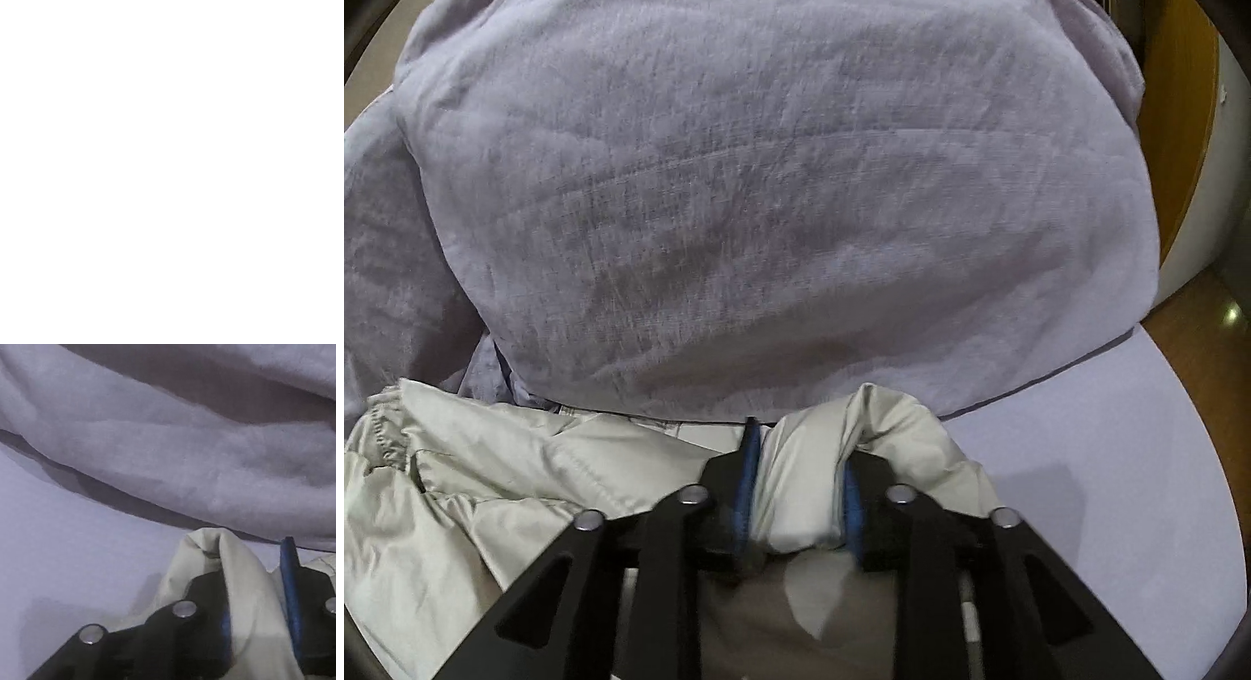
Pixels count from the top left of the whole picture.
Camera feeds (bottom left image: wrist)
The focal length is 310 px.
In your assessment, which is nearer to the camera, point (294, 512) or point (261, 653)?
point (261, 653)

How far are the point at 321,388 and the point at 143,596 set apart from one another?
160 millimetres

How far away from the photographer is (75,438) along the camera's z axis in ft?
0.602

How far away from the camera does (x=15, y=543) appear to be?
22.0cm

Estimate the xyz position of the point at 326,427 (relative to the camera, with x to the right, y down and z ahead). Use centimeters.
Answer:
(8.4, -4.5, 14.4)

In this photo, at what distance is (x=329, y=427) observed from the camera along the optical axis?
0.143 meters

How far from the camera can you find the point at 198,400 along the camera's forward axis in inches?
6.40

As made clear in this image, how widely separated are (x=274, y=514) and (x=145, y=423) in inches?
3.69

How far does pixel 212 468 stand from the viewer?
17.6cm

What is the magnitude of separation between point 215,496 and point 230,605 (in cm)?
10.1

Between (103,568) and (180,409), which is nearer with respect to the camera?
(180,409)

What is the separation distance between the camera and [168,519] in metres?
0.219

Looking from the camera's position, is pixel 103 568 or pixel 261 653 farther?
pixel 103 568

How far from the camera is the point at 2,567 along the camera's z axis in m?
0.210

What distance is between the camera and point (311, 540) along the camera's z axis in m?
0.181

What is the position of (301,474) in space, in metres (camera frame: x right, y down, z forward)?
(0.076, -0.021, 0.163)

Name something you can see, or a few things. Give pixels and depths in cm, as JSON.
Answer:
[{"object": "large lilac pillow", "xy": [259, 348], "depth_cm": 12.4}]
